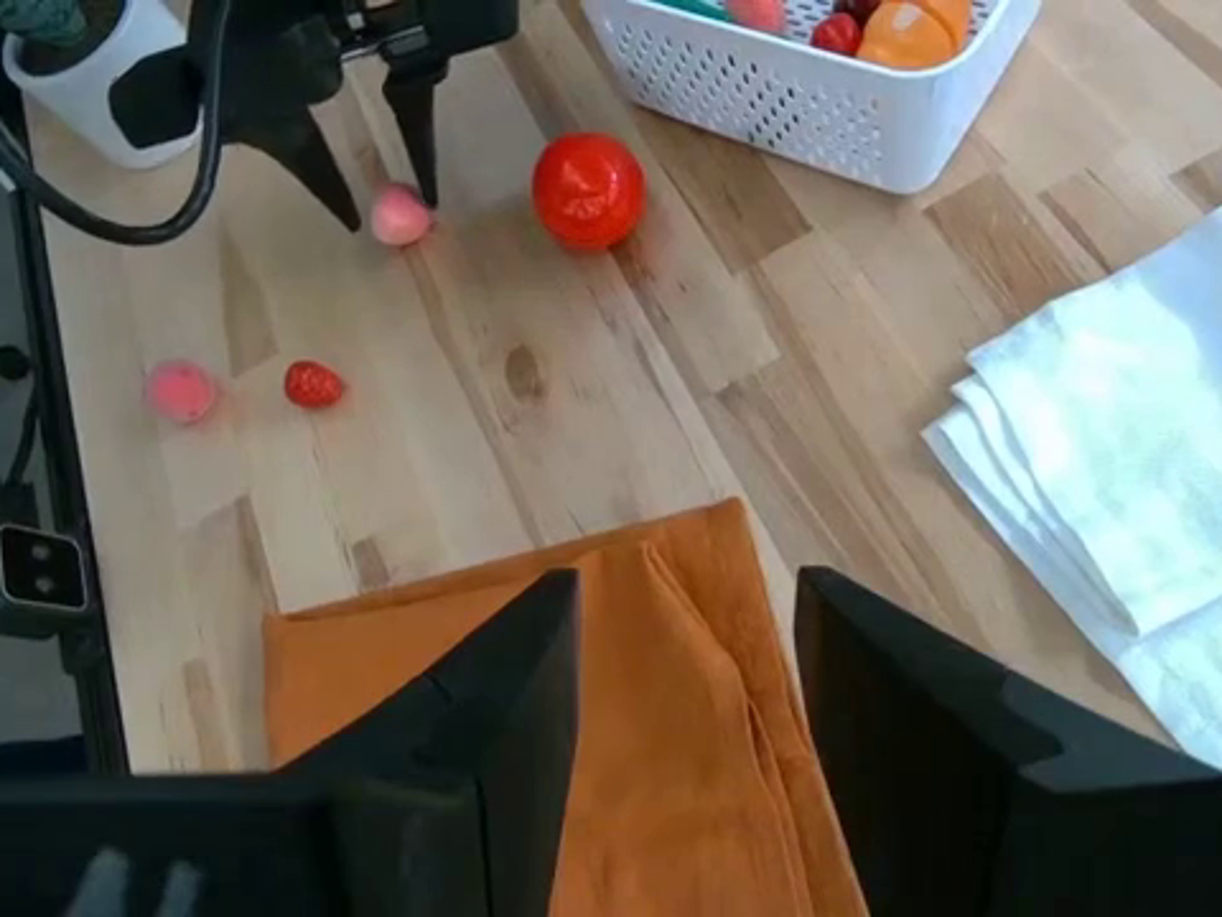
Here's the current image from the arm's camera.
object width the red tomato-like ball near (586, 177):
5.2cm
